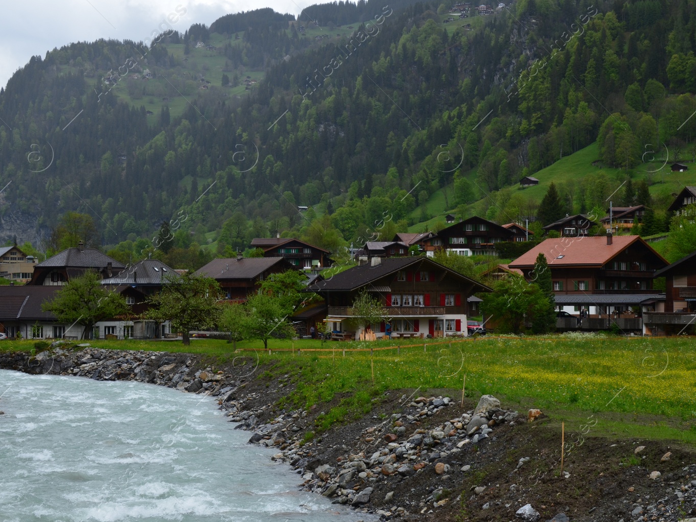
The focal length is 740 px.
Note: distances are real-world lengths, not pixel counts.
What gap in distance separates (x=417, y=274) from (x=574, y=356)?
110 feet

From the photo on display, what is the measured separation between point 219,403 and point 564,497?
26.6m

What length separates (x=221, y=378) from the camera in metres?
45.2

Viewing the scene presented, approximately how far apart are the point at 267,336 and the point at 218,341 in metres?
15.0

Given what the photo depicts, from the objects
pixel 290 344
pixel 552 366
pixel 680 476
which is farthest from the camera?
pixel 290 344

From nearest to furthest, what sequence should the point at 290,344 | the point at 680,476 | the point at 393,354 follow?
1. the point at 680,476
2. the point at 393,354
3. the point at 290,344

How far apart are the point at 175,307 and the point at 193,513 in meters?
44.1

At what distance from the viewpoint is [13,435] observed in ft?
101

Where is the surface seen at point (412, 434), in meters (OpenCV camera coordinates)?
(1.98, 5.31, 22.65)

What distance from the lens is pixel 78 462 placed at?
25.5 meters

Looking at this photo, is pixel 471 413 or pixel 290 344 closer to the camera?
pixel 471 413

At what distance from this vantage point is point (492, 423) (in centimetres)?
2069

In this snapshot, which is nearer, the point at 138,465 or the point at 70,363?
the point at 138,465

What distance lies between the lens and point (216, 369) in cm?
4758

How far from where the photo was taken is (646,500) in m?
14.5

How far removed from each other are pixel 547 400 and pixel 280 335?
1721 inches

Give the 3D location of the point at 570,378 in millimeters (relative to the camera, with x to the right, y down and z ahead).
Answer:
(8682, 4593, 28794)

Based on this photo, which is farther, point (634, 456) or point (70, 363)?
point (70, 363)

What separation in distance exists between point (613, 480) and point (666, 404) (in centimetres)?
764

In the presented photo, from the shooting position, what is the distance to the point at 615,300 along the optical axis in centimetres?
7681

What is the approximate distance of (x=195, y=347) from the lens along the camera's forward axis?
6031cm

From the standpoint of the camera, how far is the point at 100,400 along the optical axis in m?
40.9

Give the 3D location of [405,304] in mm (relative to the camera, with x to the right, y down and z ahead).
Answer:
(5463, 4104, 70243)
